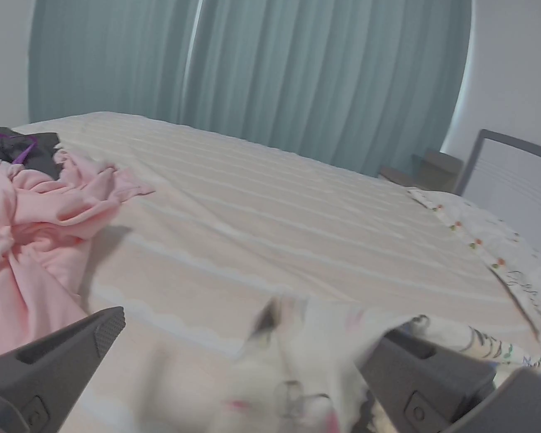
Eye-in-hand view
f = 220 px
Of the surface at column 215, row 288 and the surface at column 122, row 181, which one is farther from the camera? the surface at column 122, row 181
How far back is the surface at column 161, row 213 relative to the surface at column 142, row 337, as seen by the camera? 14.2 centimetres
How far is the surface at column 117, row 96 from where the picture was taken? 106.9 centimetres
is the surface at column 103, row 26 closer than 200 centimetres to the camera yes
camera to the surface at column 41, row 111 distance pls 106.5 centimetres
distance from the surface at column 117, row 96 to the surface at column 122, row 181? 132.7 centimetres
